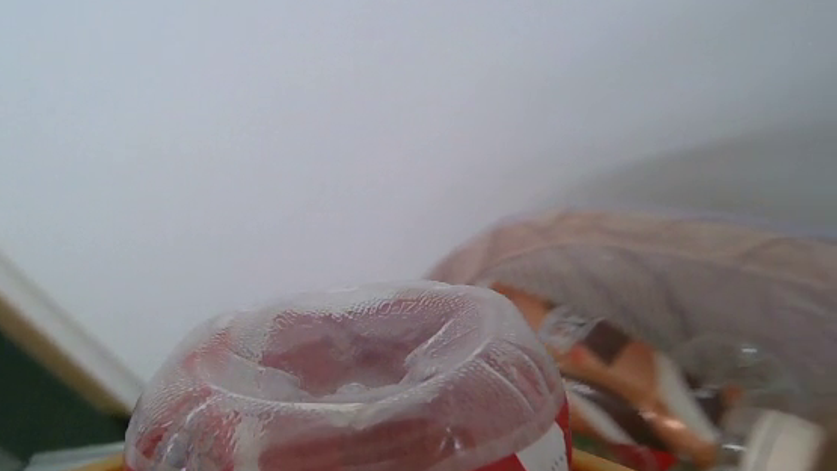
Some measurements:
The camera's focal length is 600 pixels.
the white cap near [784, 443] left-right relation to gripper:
right
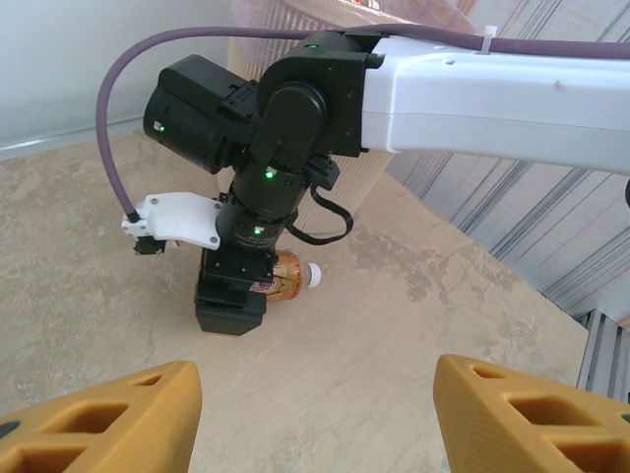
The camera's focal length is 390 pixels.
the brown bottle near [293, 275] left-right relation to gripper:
left
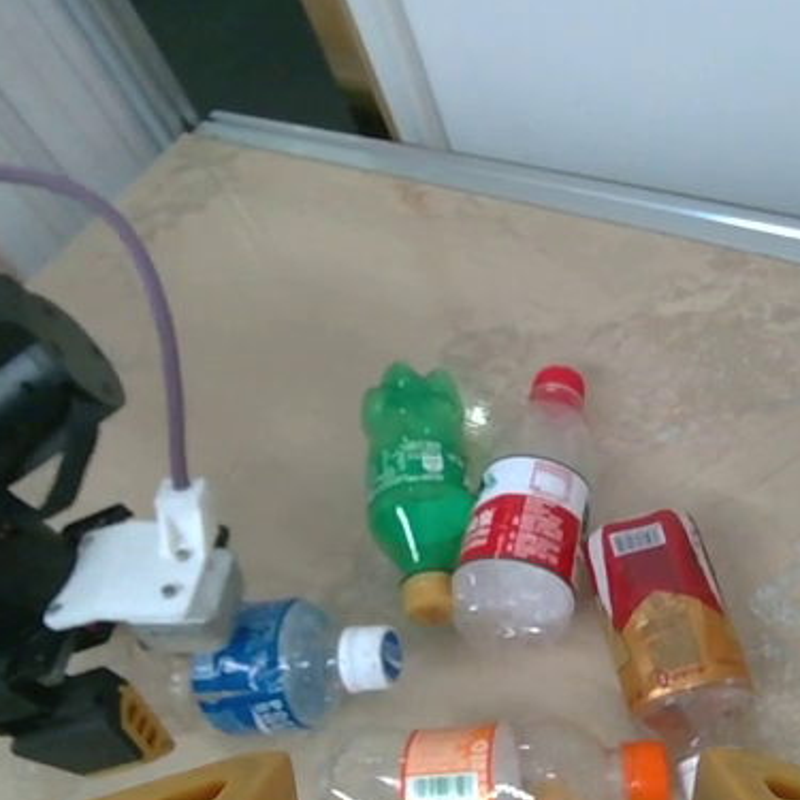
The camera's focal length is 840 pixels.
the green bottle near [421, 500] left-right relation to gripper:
left
